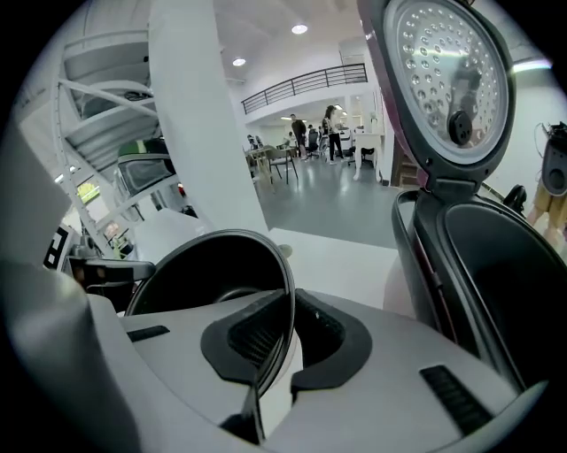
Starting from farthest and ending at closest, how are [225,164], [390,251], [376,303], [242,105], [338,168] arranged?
[242,105] → [338,168] → [225,164] → [390,251] → [376,303]

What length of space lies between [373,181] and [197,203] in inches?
94.19

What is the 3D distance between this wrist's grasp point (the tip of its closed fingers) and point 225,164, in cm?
56.6

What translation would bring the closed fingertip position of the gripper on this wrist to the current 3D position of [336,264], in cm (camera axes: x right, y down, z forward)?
(11.3, 3.7, 18.2)

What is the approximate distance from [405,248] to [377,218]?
58.03 inches

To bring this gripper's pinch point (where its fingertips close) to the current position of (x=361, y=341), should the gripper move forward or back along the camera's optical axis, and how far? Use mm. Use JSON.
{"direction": "back", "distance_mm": 63}

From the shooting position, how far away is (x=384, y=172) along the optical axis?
1691 mm

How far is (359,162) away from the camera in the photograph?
6.443ft

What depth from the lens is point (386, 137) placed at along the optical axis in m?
1.398

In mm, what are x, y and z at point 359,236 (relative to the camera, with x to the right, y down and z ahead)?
(654, 104, 1175)

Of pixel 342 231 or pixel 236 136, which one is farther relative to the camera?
pixel 342 231

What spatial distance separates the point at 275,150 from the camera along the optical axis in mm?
2161

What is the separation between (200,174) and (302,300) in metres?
0.560

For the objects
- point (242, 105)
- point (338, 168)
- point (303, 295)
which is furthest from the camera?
point (242, 105)

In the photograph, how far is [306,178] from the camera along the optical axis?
2.764m

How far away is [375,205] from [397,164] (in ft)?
2.515

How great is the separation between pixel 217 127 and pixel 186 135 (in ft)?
0.419

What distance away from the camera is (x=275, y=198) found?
2.250 metres

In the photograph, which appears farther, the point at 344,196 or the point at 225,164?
the point at 344,196

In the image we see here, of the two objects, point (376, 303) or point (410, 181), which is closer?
point (376, 303)

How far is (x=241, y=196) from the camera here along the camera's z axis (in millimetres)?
602

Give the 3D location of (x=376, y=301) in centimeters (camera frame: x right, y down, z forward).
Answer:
(15.9, 13.8, 19.9)

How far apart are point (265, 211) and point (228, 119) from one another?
5.158ft

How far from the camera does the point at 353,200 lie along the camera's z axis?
5.485 feet

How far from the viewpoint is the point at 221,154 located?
1.546ft

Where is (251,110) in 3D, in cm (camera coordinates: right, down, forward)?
(-179.2, -536.9, 491.9)

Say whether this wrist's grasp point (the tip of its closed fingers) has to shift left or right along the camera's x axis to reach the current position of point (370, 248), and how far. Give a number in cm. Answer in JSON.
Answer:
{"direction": "right", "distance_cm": 20.9}
